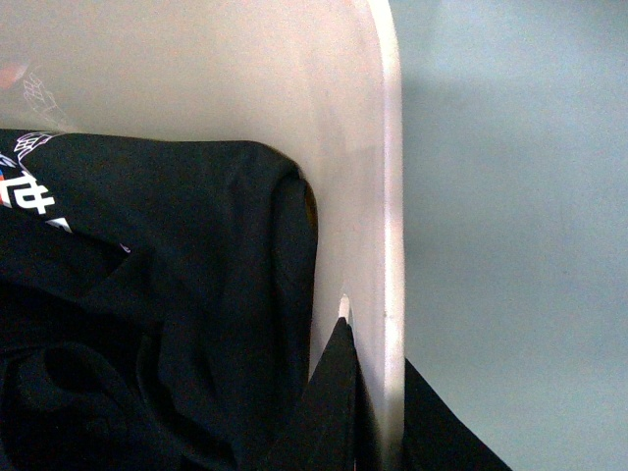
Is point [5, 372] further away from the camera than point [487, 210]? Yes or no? No
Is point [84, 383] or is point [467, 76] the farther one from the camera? Point [467, 76]
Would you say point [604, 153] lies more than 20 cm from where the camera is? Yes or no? Yes
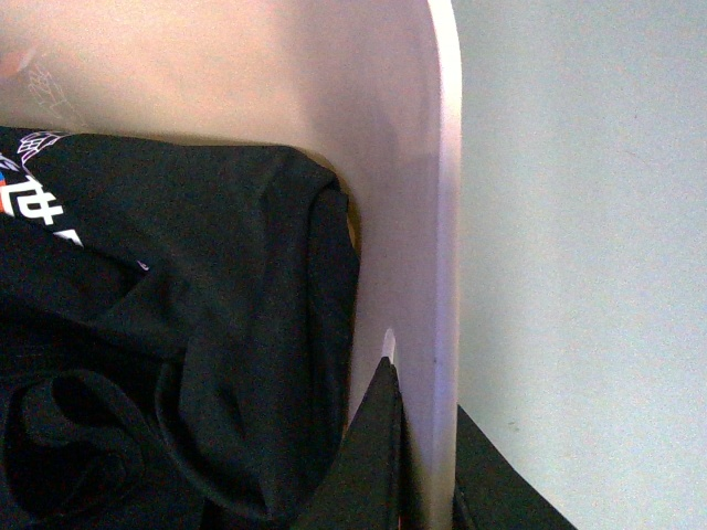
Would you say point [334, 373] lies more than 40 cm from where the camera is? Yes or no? No
